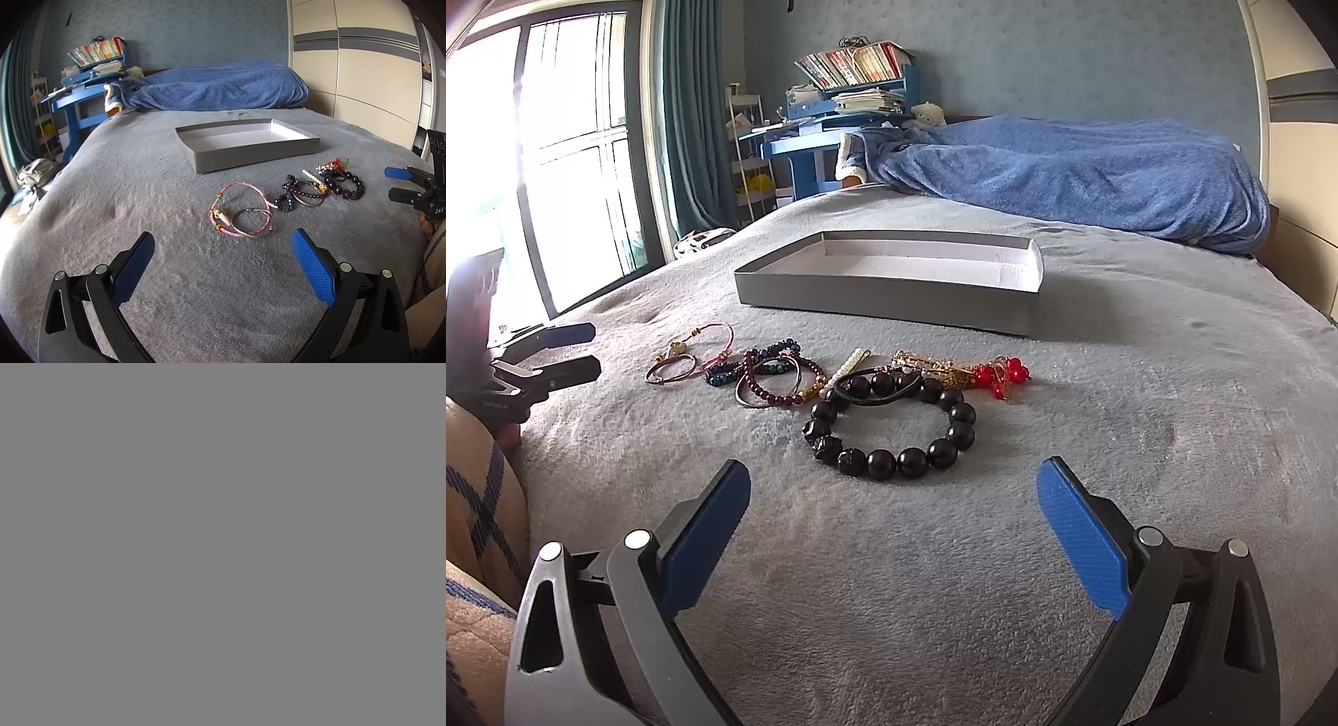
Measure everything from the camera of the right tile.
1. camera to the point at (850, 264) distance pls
That's 17.7 inches.
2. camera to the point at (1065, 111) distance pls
That's 49.7 inches.
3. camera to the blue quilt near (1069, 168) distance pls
That's 32.0 inches.
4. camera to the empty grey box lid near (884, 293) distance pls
That's 11.4 inches.
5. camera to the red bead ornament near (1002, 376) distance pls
That's 8.4 inches.
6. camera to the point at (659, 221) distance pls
That's 67.8 inches.
